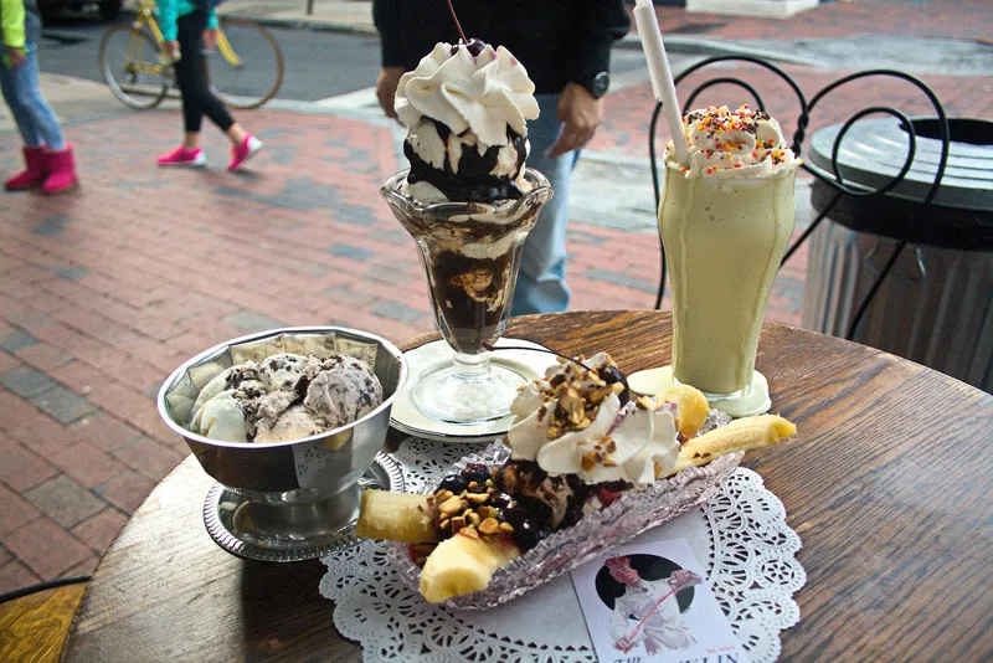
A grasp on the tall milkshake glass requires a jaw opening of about 0.07 m.
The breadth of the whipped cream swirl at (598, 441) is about 0.08 m.
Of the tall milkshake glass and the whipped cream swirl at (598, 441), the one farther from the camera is the tall milkshake glass.
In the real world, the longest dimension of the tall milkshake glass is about 0.19 m.
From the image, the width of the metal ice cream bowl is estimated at 0.13 m.
